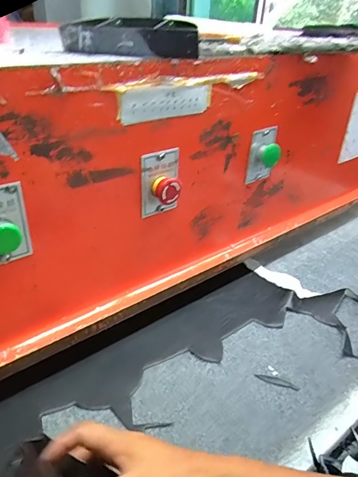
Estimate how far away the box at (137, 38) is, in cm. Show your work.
Edges: (60, 34), (198, 39)
True span ≈ 17.0 cm
Apparent span = √((198 − 60)² + (39 − 34)²) = 138 px
Focal length ≈ 380 px
Distance = focal length × true span ÷ apparent span = 380 × 17.0 ÷ 138 = 46.8 cm
